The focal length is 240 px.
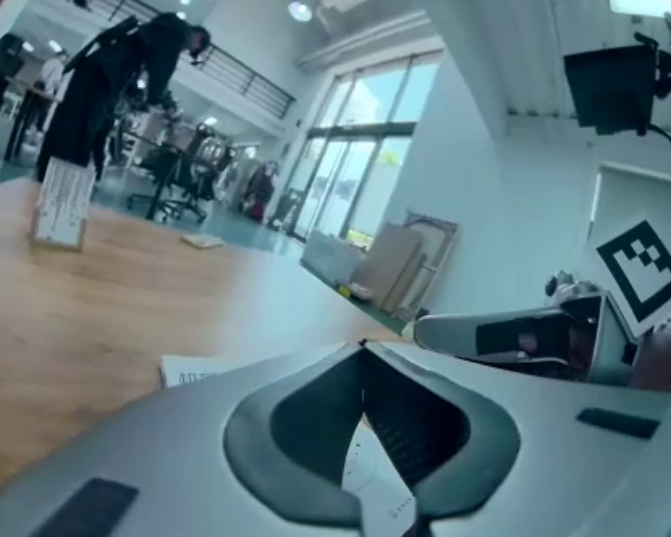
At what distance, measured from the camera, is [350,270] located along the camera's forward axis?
2.919m

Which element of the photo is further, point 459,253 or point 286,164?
point 286,164

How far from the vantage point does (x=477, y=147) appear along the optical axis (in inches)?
96.50

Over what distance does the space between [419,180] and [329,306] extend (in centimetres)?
285.1

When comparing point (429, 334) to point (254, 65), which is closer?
point (429, 334)

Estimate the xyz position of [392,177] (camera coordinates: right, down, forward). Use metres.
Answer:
(0.895, -1.437, 3.606)

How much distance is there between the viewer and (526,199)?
2.080m

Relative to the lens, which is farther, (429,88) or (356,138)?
(356,138)

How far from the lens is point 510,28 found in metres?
1.043

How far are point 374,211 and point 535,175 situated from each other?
7.651 ft

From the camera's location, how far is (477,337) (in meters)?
0.147

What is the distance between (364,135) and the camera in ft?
13.448

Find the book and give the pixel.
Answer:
[206,372]

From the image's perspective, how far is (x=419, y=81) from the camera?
3380 mm

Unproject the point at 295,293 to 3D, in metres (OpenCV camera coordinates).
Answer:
(-0.114, 0.072, 0.701)

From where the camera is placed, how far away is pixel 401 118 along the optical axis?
11.678ft

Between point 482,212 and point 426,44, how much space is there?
3.517 metres

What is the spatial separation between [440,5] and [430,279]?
254.8 centimetres
